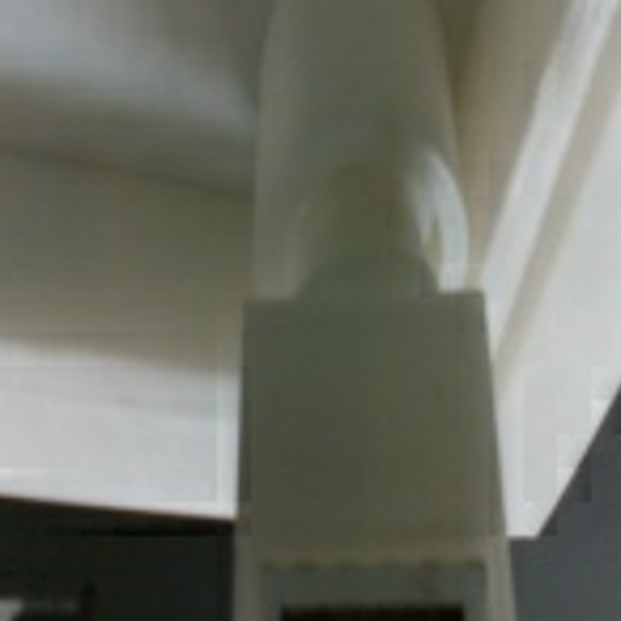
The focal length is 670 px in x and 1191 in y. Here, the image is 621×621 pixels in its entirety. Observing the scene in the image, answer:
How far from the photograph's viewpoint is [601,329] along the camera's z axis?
109 millimetres

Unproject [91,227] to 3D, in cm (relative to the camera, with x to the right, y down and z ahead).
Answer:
(-3.9, -0.8, 12.2)

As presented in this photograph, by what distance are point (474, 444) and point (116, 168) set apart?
0.083 metres

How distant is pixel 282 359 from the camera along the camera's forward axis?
0.078 metres

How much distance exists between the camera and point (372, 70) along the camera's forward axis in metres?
0.097

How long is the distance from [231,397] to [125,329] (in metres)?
0.019

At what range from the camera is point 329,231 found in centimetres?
9.2

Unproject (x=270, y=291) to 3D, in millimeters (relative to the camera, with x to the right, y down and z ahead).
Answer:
(-6, -2, 100)

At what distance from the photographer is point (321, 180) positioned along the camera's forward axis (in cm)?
9.4

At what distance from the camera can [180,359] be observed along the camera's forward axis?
0.375ft

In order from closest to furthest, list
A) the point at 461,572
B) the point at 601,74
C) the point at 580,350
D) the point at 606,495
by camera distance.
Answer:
the point at 461,572 < the point at 601,74 < the point at 580,350 < the point at 606,495

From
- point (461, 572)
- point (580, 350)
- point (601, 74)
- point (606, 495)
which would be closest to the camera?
point (461, 572)

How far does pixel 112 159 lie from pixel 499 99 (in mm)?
71

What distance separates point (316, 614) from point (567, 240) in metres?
0.056

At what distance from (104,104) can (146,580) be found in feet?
0.347

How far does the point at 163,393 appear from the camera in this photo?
0.116 meters

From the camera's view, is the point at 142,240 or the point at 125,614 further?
the point at 125,614

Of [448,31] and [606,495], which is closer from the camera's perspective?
[448,31]

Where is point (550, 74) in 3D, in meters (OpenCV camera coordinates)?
(0.032, -0.018, 0.089)

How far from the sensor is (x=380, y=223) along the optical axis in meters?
0.091

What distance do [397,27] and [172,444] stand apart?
0.190 ft

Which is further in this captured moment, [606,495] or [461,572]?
[606,495]

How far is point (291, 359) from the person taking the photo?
78 millimetres
